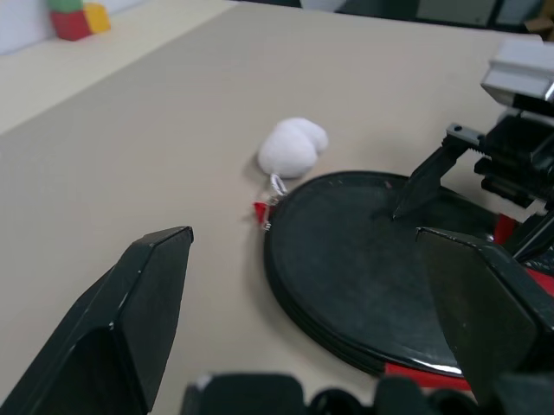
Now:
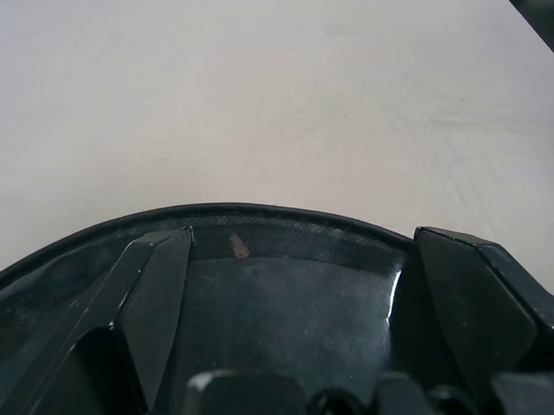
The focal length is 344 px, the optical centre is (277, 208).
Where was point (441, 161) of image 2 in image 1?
hidden
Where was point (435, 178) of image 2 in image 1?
hidden
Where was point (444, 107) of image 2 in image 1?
hidden
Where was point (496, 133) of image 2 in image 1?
hidden
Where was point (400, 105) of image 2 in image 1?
hidden
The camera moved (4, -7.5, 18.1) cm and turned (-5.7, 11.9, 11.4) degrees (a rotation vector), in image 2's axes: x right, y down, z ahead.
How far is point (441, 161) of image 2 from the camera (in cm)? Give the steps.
Same point in image 1: hidden, so can't triangulate
Estimated depth ~ 16.4 cm
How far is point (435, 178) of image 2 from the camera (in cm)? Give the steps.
Same point in image 1: hidden, so can't triangulate
Estimated depth ~ 15.7 cm
